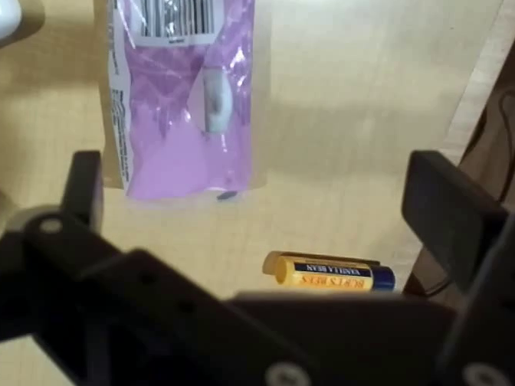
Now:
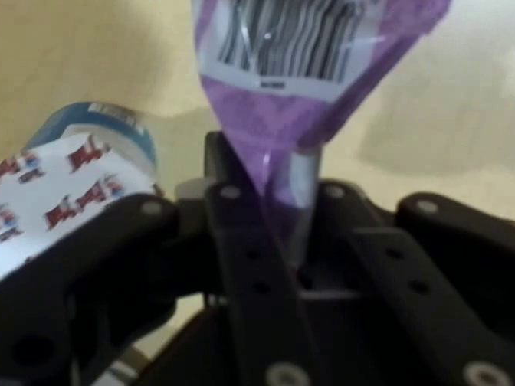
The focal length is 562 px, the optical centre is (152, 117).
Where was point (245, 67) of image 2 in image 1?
moved
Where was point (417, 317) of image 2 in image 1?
on the gripper
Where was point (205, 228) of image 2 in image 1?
on the gripper
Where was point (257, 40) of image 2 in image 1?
moved
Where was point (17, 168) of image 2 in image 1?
out of view
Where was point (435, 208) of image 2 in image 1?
on the gripper
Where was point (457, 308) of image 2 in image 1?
on the gripper
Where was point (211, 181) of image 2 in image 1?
on the gripper
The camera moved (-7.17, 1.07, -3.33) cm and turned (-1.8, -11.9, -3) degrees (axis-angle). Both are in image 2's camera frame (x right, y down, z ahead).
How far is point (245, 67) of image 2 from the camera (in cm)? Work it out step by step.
In image 1: it moved, so can't triangulate
Depth: about 12.3 cm
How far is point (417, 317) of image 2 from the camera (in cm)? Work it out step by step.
In image 1: it moves with the camera, so can't triangulate
Depth: about 8.2 cm
